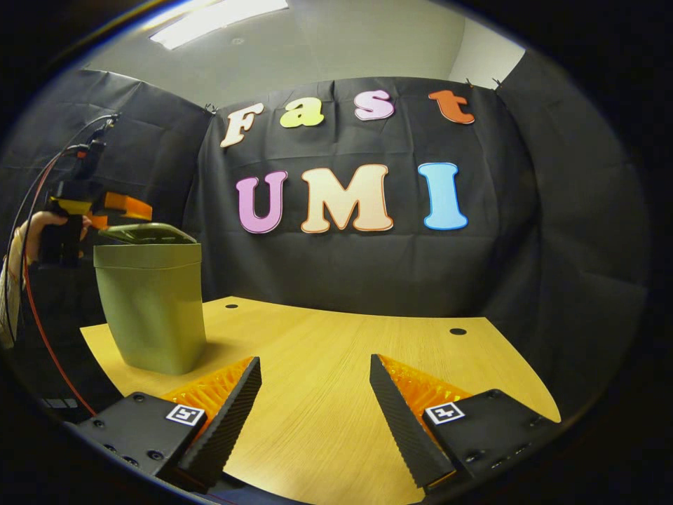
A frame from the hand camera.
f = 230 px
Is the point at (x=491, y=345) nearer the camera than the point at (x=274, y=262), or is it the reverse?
point at (x=491, y=345)

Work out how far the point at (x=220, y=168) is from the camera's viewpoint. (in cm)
101.1

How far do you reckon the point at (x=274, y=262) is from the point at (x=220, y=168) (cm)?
64.4

